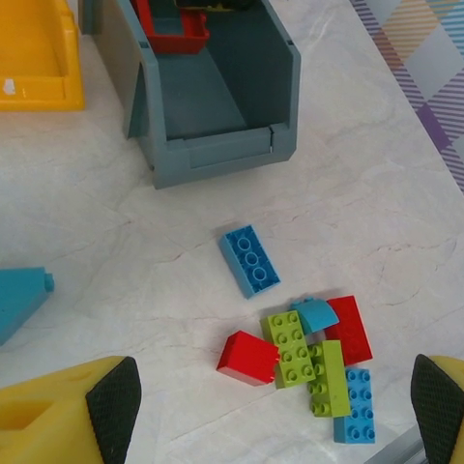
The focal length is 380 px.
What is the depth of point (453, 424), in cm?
7.3
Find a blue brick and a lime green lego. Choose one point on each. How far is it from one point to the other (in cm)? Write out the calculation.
Blue brick: at (243, 250), depth ≈ 35.8 cm
Lime green lego: at (281, 329), depth ≈ 34.3 cm
Gap across the image ≈ 7.9 cm
Depth gap = 35.8 − 34.3 = 1.5 cm
Distance = √(gap across the image² + depth gap²) = √(7.9² + 1.5²) = 8.0 cm
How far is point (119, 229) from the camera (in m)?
0.34
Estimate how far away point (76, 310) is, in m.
0.30
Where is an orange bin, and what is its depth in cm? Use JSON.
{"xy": [23, 41], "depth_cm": 37.3}
